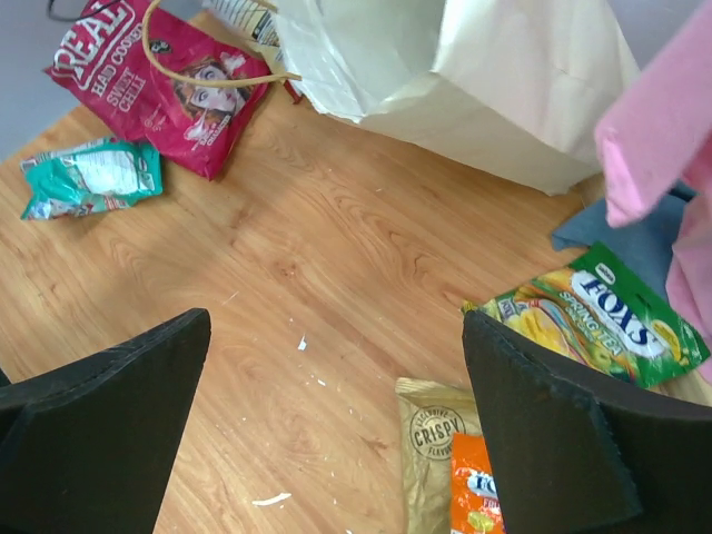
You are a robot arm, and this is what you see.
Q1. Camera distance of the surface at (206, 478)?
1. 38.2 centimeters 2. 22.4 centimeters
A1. 1.

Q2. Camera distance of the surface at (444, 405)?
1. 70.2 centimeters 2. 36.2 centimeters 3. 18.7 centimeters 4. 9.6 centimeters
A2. 2.

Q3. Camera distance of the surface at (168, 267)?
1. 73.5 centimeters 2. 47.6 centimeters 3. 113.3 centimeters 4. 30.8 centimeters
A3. 2.

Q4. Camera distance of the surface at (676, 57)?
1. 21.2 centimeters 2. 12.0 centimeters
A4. 1.

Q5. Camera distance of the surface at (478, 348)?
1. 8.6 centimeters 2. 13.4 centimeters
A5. 2.

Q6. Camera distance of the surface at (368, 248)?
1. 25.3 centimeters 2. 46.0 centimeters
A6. 2.

